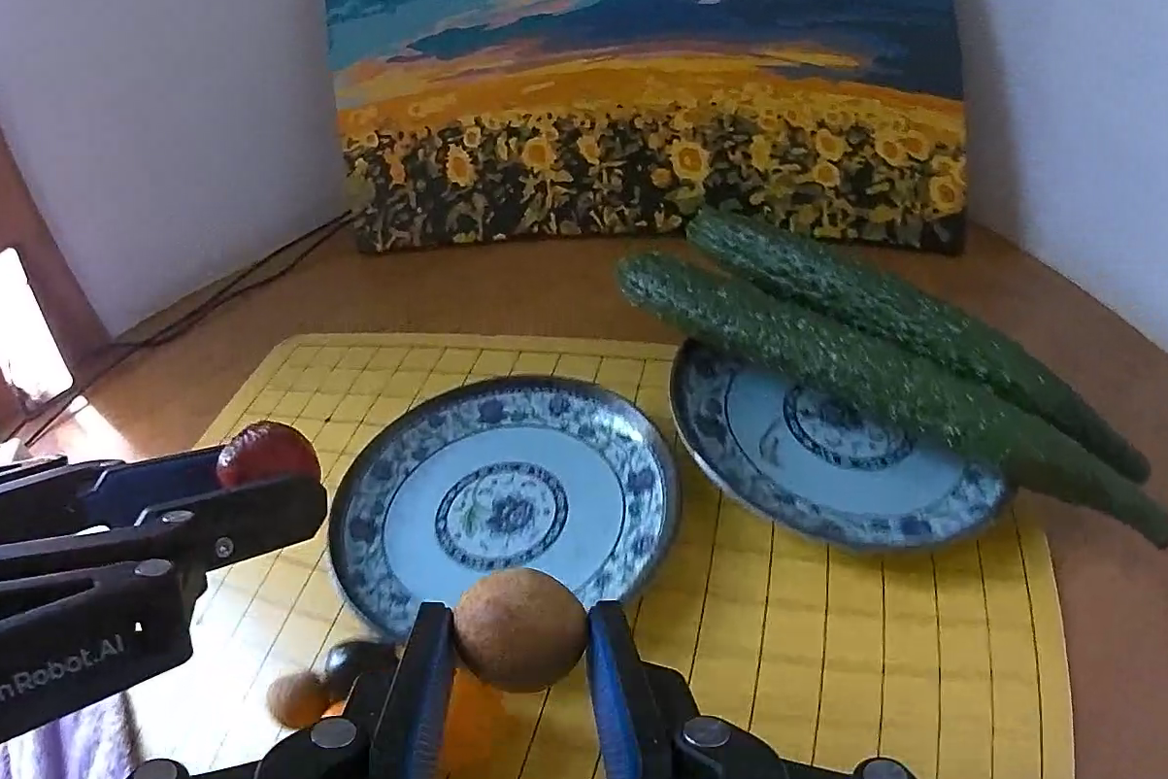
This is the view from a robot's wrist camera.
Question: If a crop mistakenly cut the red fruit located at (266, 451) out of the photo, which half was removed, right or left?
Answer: left

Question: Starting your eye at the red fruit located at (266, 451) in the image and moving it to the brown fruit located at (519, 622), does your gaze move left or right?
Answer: right

